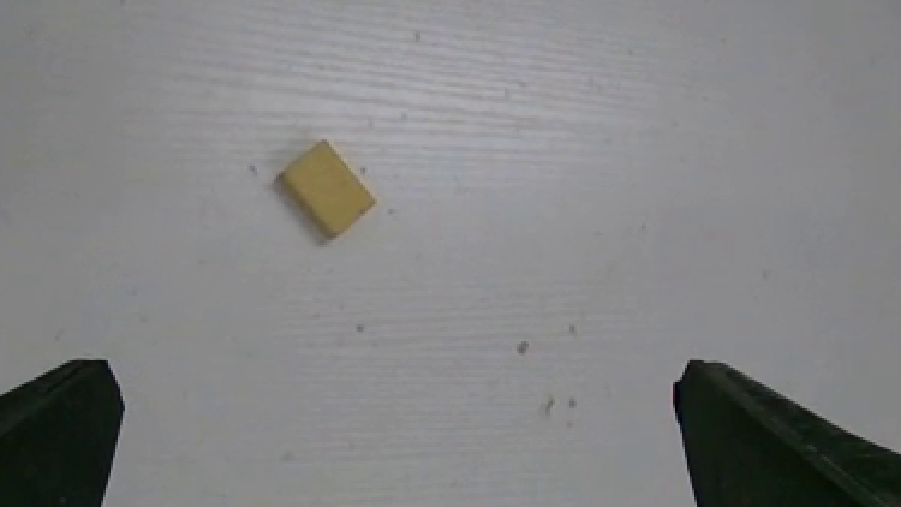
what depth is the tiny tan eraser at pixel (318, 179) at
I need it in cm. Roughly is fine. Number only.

36

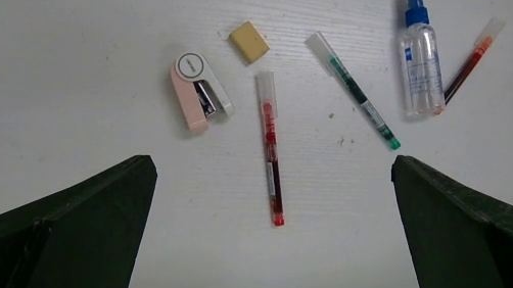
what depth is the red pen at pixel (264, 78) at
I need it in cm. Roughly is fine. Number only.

37

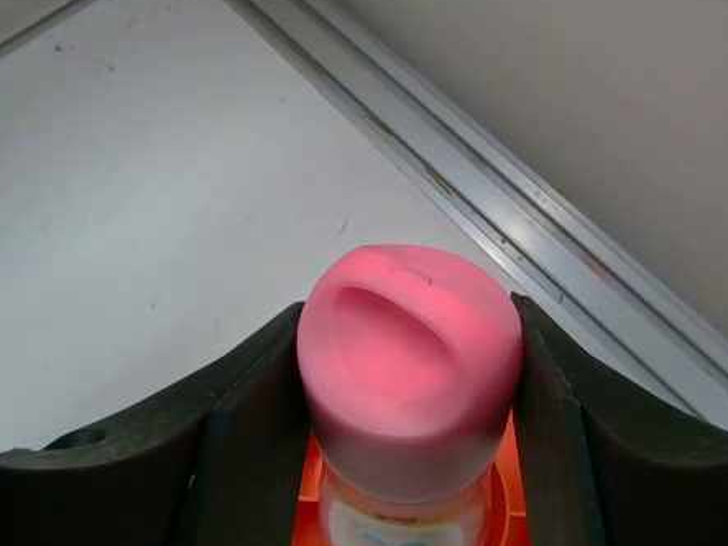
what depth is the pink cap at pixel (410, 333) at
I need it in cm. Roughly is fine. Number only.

12

